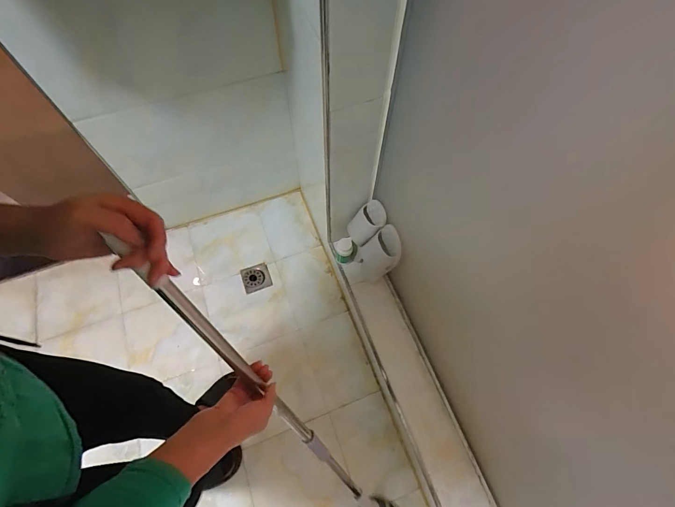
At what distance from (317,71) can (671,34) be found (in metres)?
0.65

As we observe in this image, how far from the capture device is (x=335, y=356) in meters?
1.22

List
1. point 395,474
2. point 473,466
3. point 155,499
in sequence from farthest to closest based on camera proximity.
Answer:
point 395,474 > point 473,466 > point 155,499

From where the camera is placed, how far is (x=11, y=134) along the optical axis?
1.17 metres

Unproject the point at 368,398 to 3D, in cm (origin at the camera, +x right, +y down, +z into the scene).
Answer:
(10.5, 48.8, 114.7)

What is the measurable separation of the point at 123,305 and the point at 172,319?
186mm

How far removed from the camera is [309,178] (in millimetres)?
1330

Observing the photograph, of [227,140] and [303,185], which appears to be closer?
[227,140]

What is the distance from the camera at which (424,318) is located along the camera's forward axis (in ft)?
3.60

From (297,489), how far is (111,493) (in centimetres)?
83.5

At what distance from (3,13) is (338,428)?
1.31m

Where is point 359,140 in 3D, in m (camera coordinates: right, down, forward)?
(0.059, -0.301, 0.904)

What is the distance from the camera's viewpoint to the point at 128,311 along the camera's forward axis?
1.22 metres

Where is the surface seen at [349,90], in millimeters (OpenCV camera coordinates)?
(28, -366, 763)

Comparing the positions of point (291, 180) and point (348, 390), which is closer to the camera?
point (348, 390)

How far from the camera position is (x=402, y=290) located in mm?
1133

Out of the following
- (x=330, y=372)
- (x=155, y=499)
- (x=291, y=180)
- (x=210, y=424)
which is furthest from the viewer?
(x=291, y=180)

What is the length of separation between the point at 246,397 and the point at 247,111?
0.85 m

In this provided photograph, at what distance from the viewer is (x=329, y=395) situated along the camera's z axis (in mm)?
1169

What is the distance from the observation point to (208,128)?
110.1 cm

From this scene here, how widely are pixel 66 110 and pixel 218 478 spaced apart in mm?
1070

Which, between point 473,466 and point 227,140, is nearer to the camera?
point 473,466

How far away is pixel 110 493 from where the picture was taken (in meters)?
0.35
